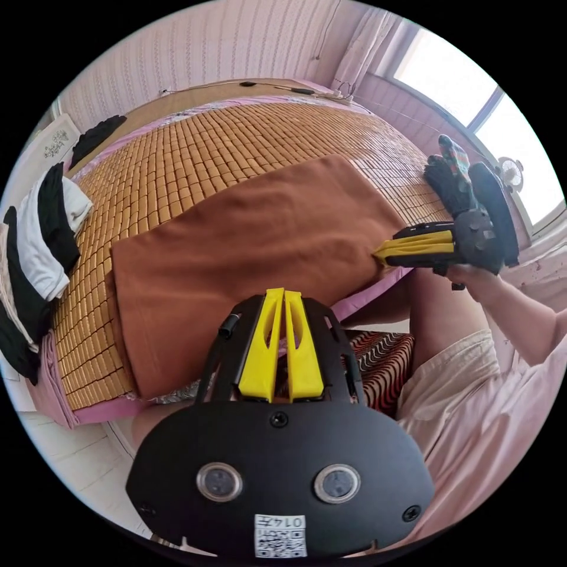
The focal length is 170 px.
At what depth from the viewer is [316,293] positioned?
0.223 metres

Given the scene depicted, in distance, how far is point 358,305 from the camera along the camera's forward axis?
0.938 ft

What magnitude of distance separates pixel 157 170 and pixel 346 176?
0.442 m

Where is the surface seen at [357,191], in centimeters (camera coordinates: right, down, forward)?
(15.0, -20.2, 29.0)

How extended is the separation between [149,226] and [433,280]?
59.9cm

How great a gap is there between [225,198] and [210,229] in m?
0.056

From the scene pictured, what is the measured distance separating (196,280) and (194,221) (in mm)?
93

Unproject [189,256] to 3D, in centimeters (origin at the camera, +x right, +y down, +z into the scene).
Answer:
(-13.1, -4.4, 20.3)

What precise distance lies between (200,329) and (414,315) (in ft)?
1.393

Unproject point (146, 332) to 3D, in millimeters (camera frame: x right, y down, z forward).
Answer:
(-182, 57, 168)

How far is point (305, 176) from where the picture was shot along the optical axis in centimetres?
26.3

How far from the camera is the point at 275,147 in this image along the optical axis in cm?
34.4

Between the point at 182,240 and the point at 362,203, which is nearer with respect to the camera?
the point at 182,240

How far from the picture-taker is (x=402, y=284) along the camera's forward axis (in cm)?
39.3

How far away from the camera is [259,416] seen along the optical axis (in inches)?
1.81

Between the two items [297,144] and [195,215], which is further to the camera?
[297,144]

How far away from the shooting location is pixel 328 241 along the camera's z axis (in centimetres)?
24.7

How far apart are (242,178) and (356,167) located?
312mm

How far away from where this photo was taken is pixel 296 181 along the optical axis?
258 mm

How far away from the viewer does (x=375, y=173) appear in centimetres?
37.3
